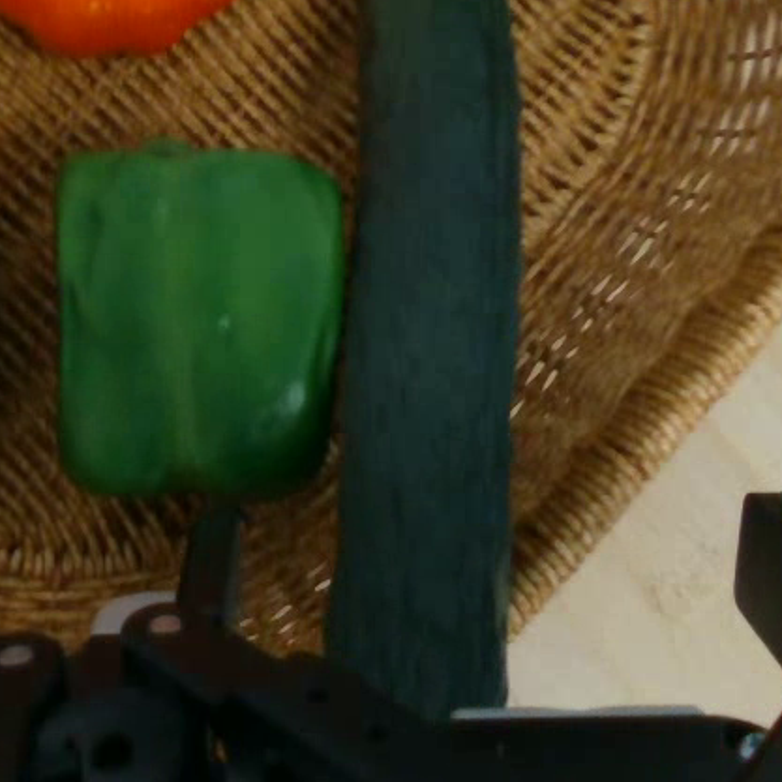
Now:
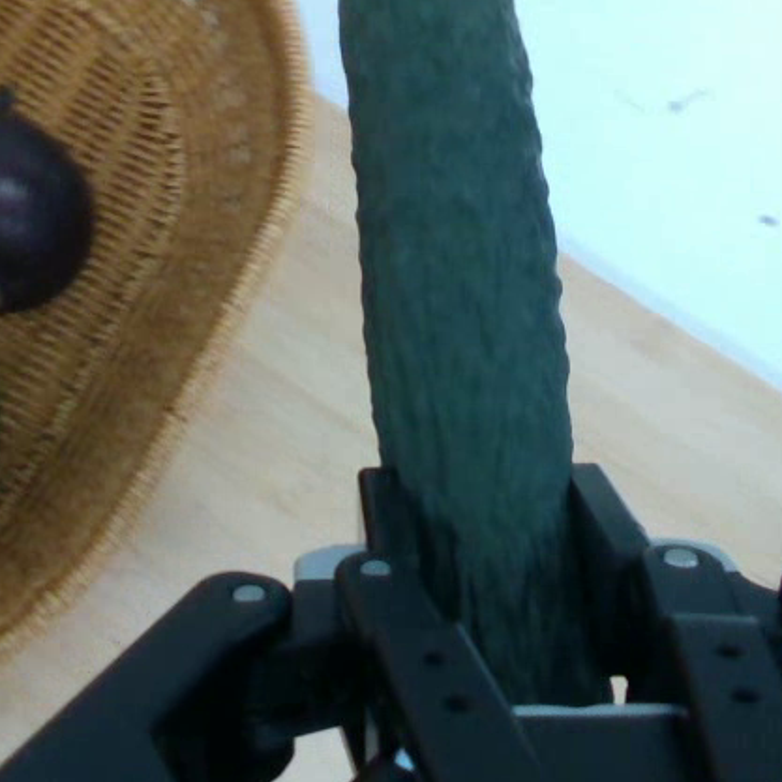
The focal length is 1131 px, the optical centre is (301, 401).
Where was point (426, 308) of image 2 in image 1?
out of view
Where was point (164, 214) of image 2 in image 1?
[606, 128]
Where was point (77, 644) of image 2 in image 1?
hidden
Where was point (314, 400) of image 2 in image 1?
[747, 460]
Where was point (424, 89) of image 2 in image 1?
out of view
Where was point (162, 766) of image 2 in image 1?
on the gripper
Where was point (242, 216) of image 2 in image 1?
[757, 163]
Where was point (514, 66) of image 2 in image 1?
out of view
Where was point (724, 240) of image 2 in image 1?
out of view
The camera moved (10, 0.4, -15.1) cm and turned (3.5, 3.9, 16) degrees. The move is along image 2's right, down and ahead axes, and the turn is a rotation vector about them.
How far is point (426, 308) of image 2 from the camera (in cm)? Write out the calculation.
Match in image 1: out of view, so can't triangulate
Depth by eye ≈ 18.5 cm
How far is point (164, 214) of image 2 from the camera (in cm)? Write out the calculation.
Match in image 1: (606, 128)
Lens distortion: small
Without the rotation = (606, 128) rotated by (-3.5, -3.9, -16) degrees = (447, 142)
Shift in x = 447 − 164 = 283 px
Pixels from centre = 447 − 301 = 146 px
Depth = (focal length × move right − pixels from centre × move ahead) / shift = (1131 × 10 − 146 × (-15.1)) / 283 = (11310 − (-2204.6)) / 283 = 13514.6 / 283 = 47.8 cm
